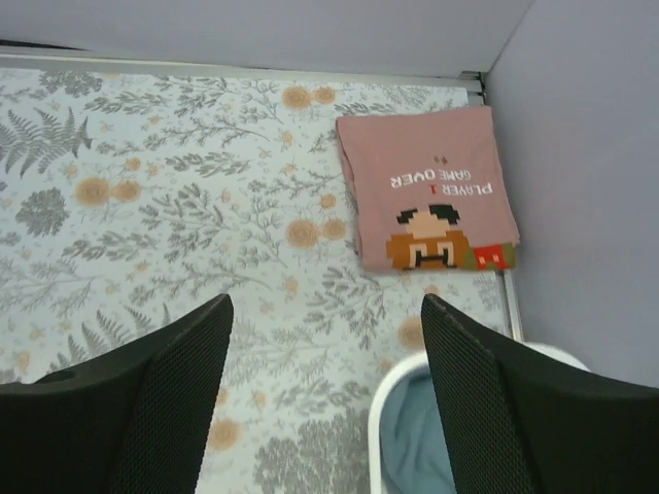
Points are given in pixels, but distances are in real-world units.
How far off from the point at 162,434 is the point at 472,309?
45.7cm

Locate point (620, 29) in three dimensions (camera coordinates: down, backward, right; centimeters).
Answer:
(-20.6, -37.1, 26.9)

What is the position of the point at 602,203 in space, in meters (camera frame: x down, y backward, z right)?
(-0.048, -0.393, 0.268)

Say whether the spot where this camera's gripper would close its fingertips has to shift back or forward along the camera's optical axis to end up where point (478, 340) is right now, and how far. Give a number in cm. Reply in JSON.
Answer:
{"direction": "back", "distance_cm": 5.1}

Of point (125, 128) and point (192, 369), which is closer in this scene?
point (192, 369)

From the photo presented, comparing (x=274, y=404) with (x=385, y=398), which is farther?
(x=274, y=404)

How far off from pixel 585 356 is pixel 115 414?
18.44 inches

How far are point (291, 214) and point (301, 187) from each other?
0.128 feet

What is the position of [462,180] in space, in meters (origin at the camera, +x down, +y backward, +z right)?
(-0.092, -0.522, 0.172)

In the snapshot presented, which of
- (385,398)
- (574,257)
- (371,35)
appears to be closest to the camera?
(385,398)

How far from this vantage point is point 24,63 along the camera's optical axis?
0.540 meters

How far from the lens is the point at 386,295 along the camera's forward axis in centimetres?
48.8

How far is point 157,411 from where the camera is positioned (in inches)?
3.40

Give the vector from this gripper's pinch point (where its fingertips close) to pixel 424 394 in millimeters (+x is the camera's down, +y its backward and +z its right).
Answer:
(127, -262, 98)

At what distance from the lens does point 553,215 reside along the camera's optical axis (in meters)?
0.466

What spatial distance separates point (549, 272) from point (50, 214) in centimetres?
59.6

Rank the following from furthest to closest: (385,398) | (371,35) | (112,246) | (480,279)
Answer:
(371,35)
(480,279)
(112,246)
(385,398)

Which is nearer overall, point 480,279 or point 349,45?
point 480,279

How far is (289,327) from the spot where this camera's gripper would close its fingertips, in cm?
32.7

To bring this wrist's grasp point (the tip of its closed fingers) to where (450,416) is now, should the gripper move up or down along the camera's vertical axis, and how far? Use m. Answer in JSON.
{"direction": "down", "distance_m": 0.028}

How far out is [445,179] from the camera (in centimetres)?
51.3

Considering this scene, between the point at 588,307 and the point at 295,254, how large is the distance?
32.3cm

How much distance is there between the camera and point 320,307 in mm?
476

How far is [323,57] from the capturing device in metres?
0.576

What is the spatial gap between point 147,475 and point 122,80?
59.4cm

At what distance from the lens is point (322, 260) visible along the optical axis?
0.494m

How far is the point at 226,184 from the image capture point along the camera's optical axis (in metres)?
0.513
